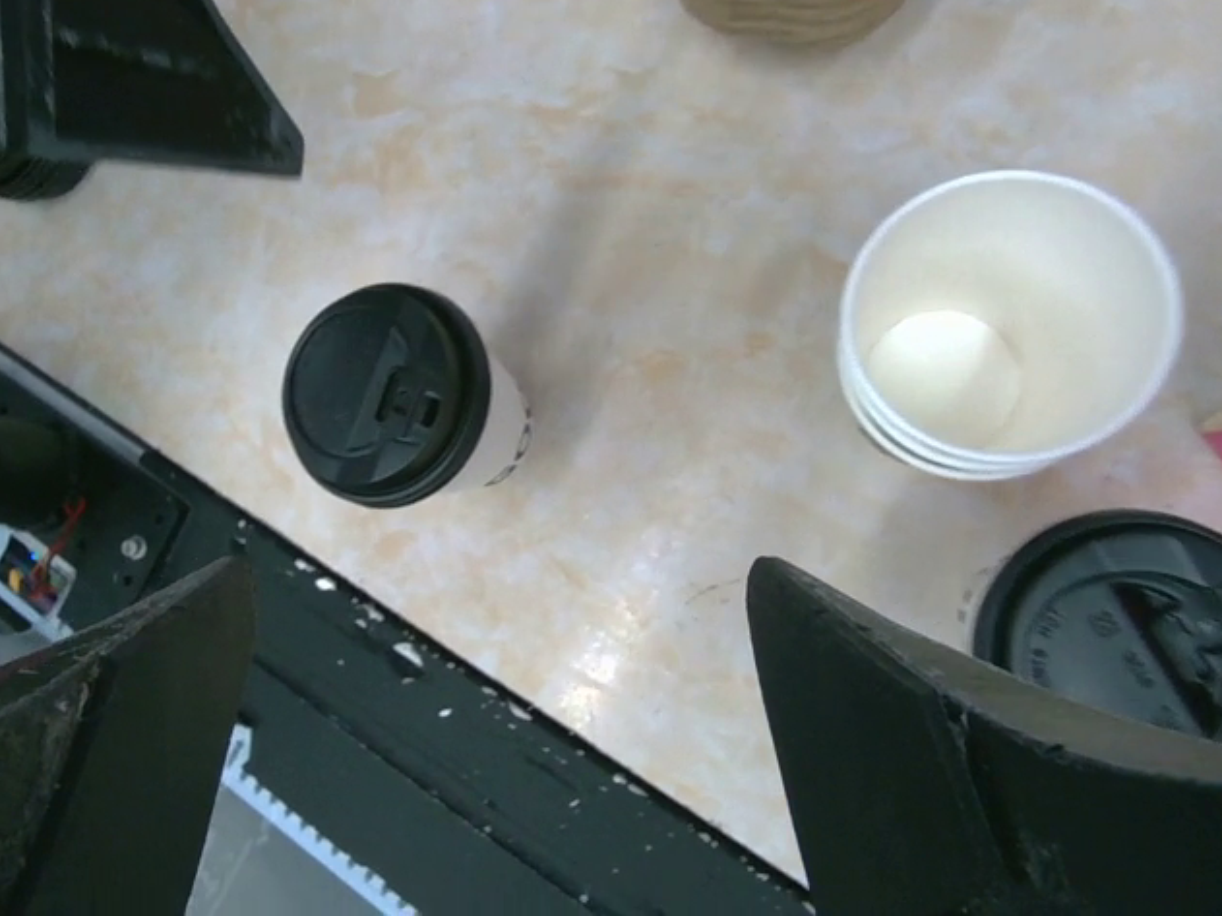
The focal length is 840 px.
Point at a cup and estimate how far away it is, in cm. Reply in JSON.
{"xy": [1009, 335], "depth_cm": 33.1}
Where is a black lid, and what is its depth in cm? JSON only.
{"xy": [388, 363], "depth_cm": 32.4}
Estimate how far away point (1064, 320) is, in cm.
28.9
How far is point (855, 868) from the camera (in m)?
0.10
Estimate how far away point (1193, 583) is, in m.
0.24
